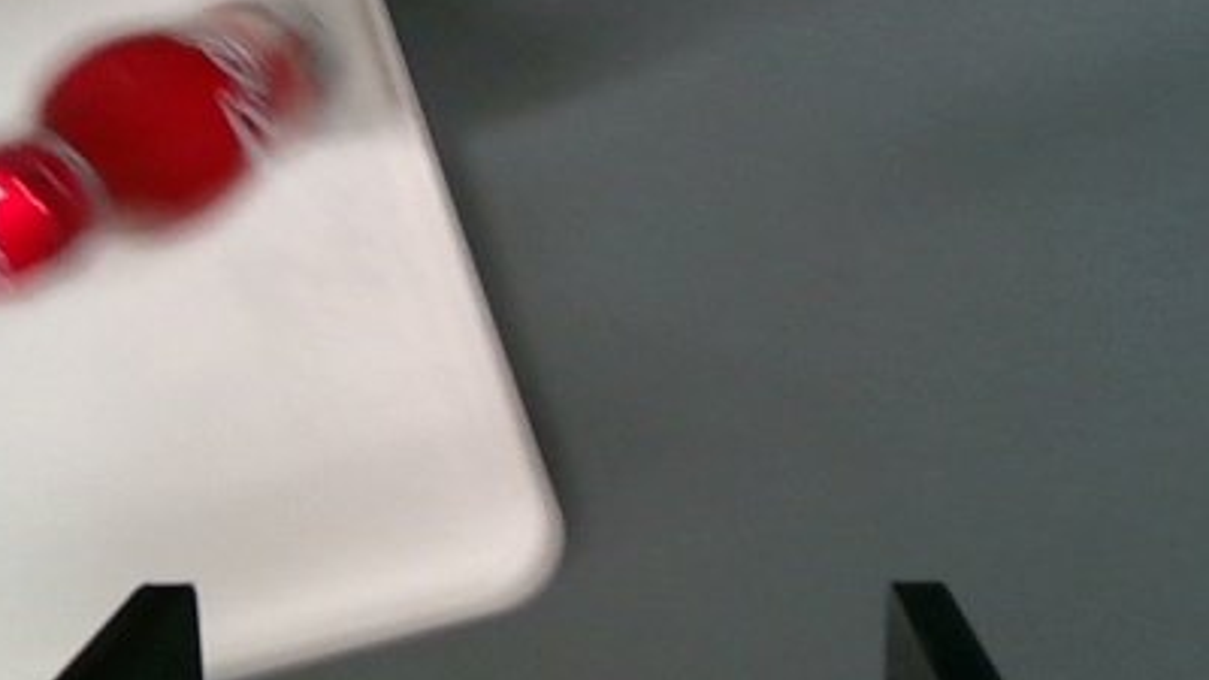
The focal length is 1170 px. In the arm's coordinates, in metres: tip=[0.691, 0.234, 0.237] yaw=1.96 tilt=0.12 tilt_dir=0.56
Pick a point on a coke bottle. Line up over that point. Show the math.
Coke bottle: at (122, 149)
Spot straight below the gripper: (562, 192)
Offset right in the picture ≈ -0.086 m
Offset up in the picture ≈ 0.045 m
Picture right, in the arm's axes = (cos(yaw), sin(yaw)) = (cos(1.96), sin(1.96)) = (-0.379, 0.925)
Picture up, in the arm's axes = (-sin(yaw), cos(yaw)) = (-0.925, -0.379)
Move = offset right × picture right + offset up × picture up = -0.086 × (-0.379, 0.925) + 0.045 × (-0.925, -0.379) = (-0.009, -0.097) m
Target = tip + move = (0.691, 0.234) + (-0.009, -0.097) = (0.682, 0.137) m
Length of the move = √((-0.009)² + (-0.097)²) = 0.097 m
Lined up before the move (within 0.02 m)? 0.097 ≥ 0.02, so no
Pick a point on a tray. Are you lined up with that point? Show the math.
Tray: at (19, 391)
Spot straight below the gripper: (562, 192)
Offset right in the picture ≈ -0.191 m
Offset up in the picture ≈ -0.067 m
Picture right, in the arm's axes = (cos(yaw), sin(yaw)) = (cos(1.96), sin(1.96)) = (-0.379, 0.925)
Picture up, in the arm's axes = (-sin(yaw), cos(yaw)) = (-0.925, -0.379)
Move = offset right × picture right + offset up × picture up = -0.191 × (-0.379, 0.925) + (-0.067) × (-0.925, -0.379) = (0.134, -0.151) m
Target = tip + move = (0.691, 0.234) + (0.134, -0.151) = (0.825, 0.083) m
Length of the move = √(0.134² + (-0.151)²) = 0.202 m
Lined up (within 0.02 m)? 0.202 ≥ 0.02, so no
